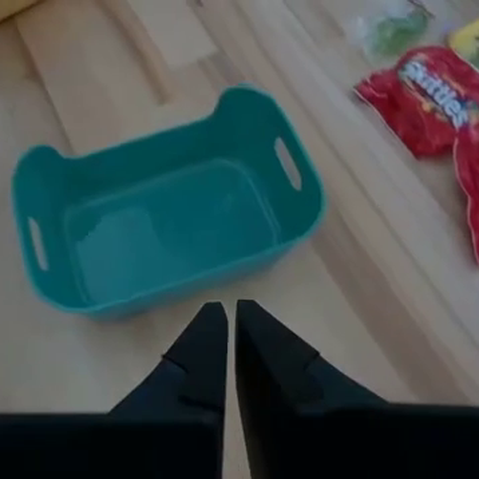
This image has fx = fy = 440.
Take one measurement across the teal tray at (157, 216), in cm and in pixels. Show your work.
True span ~ 15.5 cm
Edges: (22, 248), (310, 161)
Apparent span = sqrt((310 - 22)**2 + (248 - 161)**2) = 301 px
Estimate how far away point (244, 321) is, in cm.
9.0
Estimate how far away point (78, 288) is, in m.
0.264
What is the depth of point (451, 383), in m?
0.238
